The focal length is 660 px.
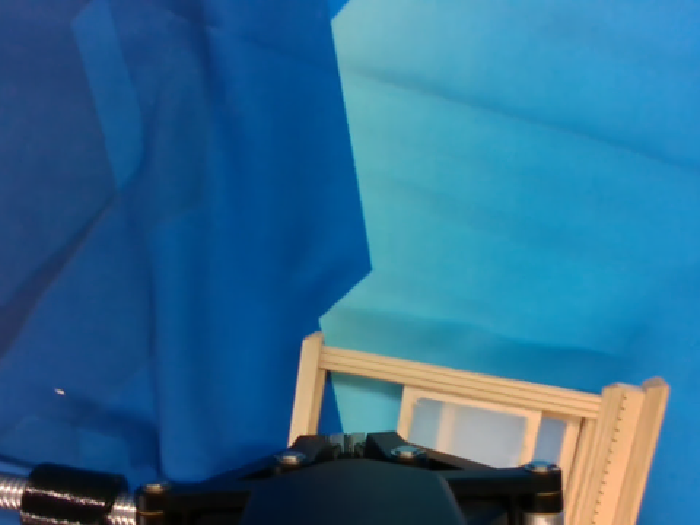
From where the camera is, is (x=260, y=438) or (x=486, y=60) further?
(x=260, y=438)

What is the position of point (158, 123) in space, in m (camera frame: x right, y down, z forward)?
(-0.081, -0.059, 0.279)

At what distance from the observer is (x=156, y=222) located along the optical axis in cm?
28.5

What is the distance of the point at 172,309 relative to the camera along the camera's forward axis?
0.288 meters

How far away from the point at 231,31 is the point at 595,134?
15.4 centimetres

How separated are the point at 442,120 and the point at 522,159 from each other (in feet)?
0.120

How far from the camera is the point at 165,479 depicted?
0.294 meters

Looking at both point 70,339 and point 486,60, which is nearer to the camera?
point 486,60

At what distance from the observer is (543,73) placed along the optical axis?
266mm

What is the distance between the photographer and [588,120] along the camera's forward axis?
267 mm

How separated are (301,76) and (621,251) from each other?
151mm

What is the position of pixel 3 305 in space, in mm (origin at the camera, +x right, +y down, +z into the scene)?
(-154, 19, 295)

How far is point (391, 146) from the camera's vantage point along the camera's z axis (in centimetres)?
27.4

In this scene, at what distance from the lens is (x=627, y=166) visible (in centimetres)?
26.8

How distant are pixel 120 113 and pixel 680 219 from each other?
0.236 m

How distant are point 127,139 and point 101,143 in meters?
0.012

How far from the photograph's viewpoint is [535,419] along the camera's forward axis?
0.278 meters

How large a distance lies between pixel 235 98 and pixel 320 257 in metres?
0.075

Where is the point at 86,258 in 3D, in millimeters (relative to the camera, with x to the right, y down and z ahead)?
(-115, -2, 289)

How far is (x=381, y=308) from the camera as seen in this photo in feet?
0.931

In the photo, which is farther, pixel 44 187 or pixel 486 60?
pixel 44 187
